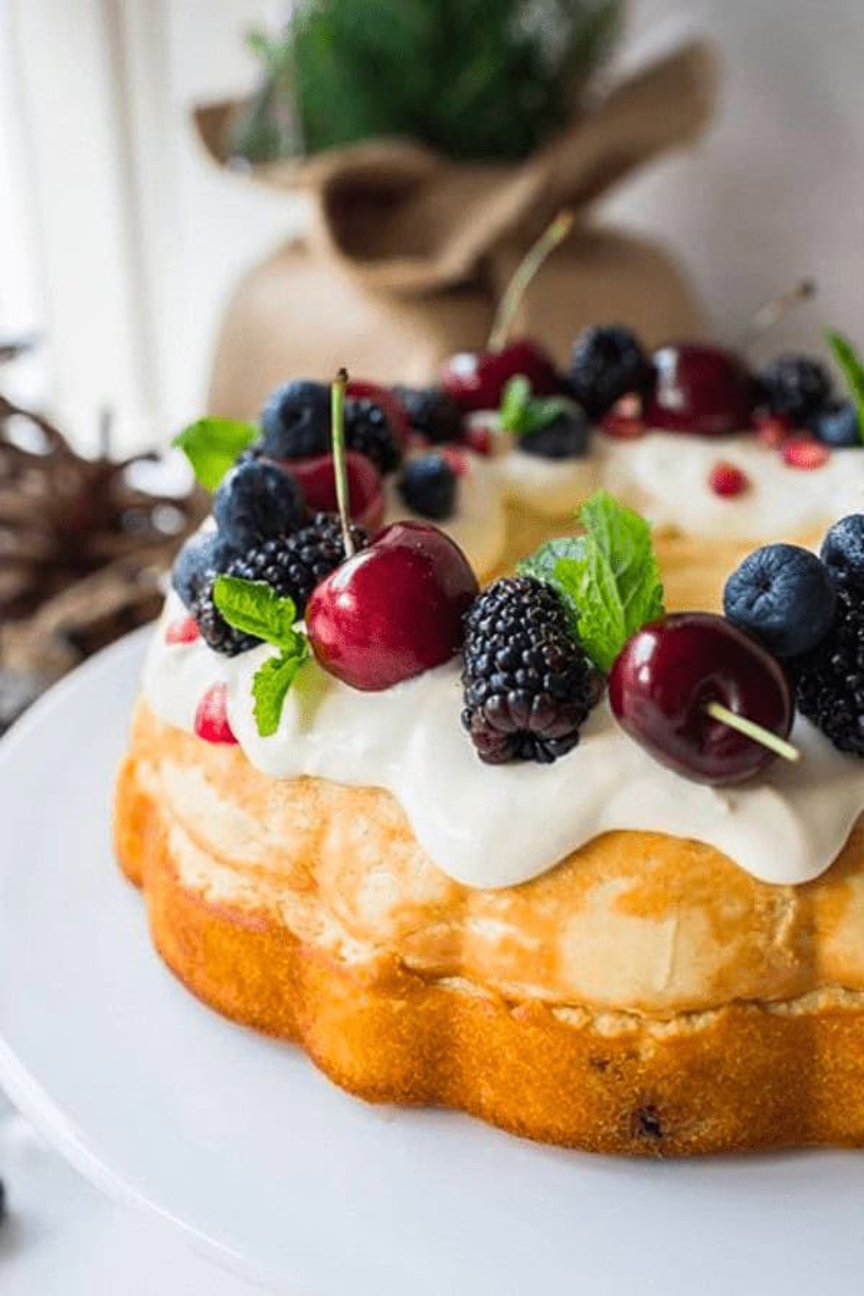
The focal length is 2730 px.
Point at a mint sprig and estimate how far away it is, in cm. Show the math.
Location: (604, 576)
Opposite edges: (598, 491), (611, 666)
Size in pixels = √((611 − 598)² + (666 − 491)²) = 175 px
True size ≈ 2.6 cm
Depth = focal length × true size / size in pixels = 2730 × 2.6 / 175 = 40.6 cm
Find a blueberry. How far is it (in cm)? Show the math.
Location: (781, 599)
Opposite edges: (743, 560), (821, 638)
Size in pixels = √((821 − 743)² + (638 − 560)²) = 110 px
True size ≈ 1.6 cm
Depth = focal length × true size / size in pixels = 2730 × 1.6 / 110 = 39.7 cm
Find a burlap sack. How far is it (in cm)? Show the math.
Location: (455, 246)
Opposite edges: (222, 324), (710, 113)
Size in pixels = √((710 − 222)² + (324 − 113)²) = 532 px
True size ≈ 14.0 cm
Depth = focal length × true size / size in pixels = 2730 × 14.0 / 532 = 71.8 cm
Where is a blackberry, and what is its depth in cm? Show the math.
Location: (523, 674)
Opposite edges: (514, 576), (532, 759)
Size in pixels = √((532 − 514)² + (759 − 576)²) = 184 px
True size ≈ 2.7 cm
Depth = focal length × true size / size in pixels = 2730 × 2.7 / 184 = 40.1 cm
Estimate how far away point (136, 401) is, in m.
0.974
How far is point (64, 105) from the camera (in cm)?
88.6
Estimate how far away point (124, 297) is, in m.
0.944
